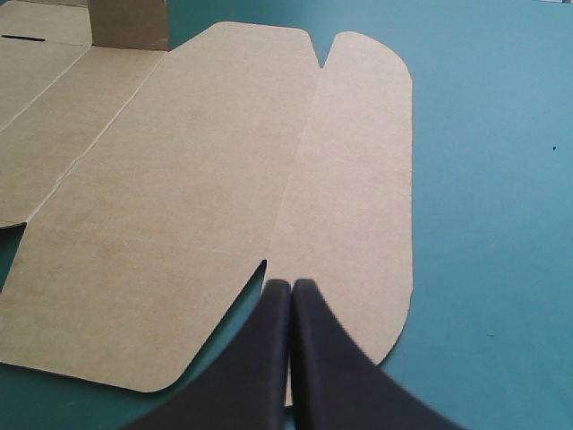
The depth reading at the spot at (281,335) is 8.9 cm.
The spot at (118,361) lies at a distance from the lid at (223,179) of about 16.1 cm.
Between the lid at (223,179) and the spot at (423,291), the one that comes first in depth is the spot at (423,291).
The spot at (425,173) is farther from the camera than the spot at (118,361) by 12.6 cm.
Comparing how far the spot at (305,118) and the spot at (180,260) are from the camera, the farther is the spot at (305,118).
